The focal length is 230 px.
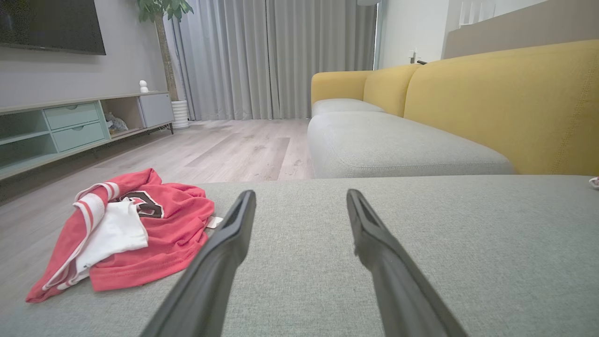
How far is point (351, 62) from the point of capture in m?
3.435

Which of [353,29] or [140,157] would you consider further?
[353,29]

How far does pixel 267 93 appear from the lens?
11.809 ft

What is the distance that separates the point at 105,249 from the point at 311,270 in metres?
0.222

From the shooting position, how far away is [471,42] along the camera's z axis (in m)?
1.369

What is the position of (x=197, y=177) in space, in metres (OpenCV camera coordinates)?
(-0.665, -0.007, 1.495)

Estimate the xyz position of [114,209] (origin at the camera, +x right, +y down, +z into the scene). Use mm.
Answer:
(-218, 36, 264)

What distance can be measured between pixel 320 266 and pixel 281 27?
12.471 feet

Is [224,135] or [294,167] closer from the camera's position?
[294,167]

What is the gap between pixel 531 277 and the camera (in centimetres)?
21.4

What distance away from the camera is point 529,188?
1.289 feet

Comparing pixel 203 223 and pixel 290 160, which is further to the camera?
pixel 290 160

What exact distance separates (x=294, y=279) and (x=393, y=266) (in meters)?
0.179

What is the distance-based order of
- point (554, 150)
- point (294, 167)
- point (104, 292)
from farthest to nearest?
point (294, 167) → point (554, 150) → point (104, 292)

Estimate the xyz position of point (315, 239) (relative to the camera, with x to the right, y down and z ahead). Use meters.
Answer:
(0.019, 0.074, 0.281)

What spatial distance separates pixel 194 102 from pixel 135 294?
156.60 inches

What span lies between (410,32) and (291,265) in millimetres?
2651

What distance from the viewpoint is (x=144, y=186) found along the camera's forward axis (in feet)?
1.035

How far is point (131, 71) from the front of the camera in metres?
2.501

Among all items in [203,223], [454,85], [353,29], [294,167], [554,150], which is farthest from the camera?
[353,29]

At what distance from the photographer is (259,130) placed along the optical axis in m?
2.868

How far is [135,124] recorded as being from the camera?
7.464 feet

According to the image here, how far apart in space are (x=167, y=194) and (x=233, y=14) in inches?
150.58
